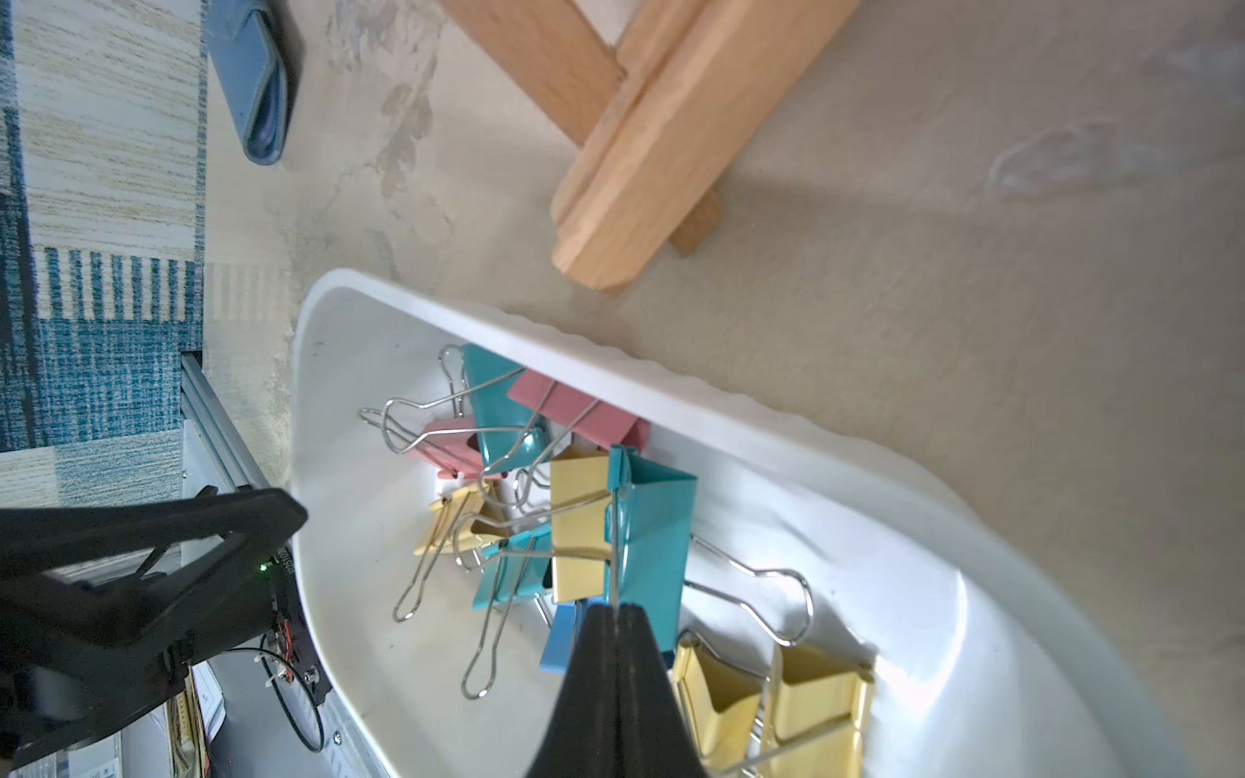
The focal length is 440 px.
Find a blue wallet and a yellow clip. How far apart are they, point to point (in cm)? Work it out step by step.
Blue wallet: at (244, 52), depth: about 28.5 cm
Yellow clip: at (823, 690), depth: about 11.9 cm
Difference in the image plane: about 41.0 cm
Depth difference = 28.5 - 11.9 = 16.6 cm
Total distance = sqrt(difference in the image plane^2 + depth difference^2) = sqrt(41.0^2 + 16.6^2) = 44.2 cm
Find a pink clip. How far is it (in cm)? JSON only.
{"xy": [611, 428], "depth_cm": 14.6}
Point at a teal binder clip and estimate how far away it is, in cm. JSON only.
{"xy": [668, 525], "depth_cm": 13.7}
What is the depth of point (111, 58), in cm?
38.5
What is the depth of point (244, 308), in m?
0.391
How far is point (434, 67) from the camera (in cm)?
20.9
